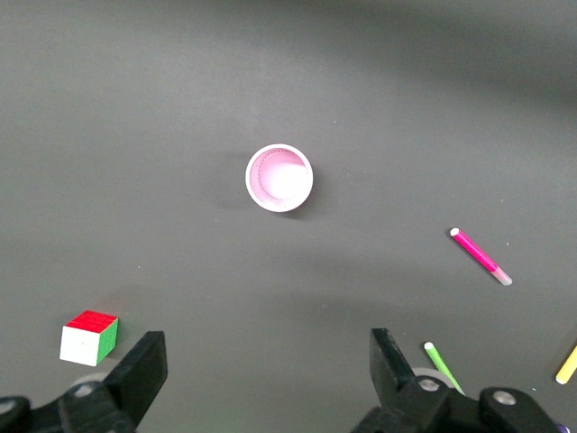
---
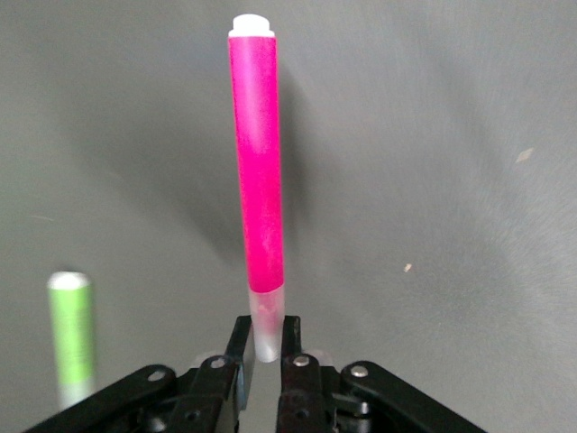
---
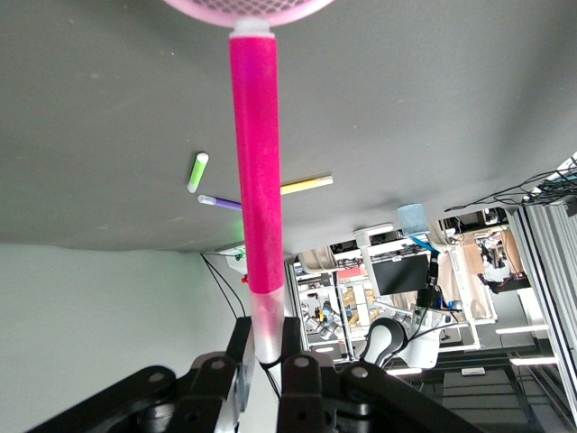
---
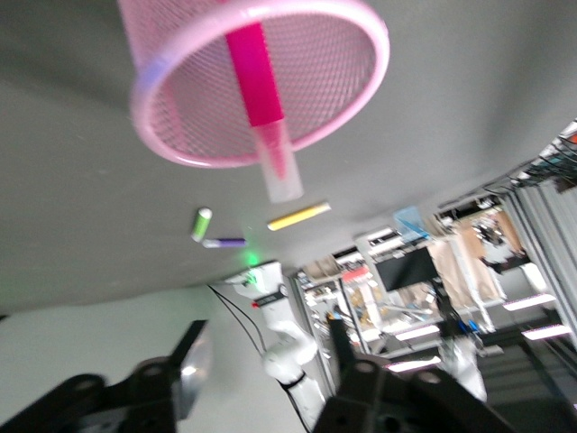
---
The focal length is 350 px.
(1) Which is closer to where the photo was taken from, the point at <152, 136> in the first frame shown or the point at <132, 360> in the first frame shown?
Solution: the point at <132, 360> in the first frame shown
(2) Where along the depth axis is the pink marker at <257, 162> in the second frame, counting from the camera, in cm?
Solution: about 11.7 centimetres
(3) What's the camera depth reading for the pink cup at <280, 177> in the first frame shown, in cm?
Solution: about 55.1 centimetres
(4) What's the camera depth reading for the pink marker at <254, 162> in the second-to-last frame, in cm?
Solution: about 11.6 centimetres
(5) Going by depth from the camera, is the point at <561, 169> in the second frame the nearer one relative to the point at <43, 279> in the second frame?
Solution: yes
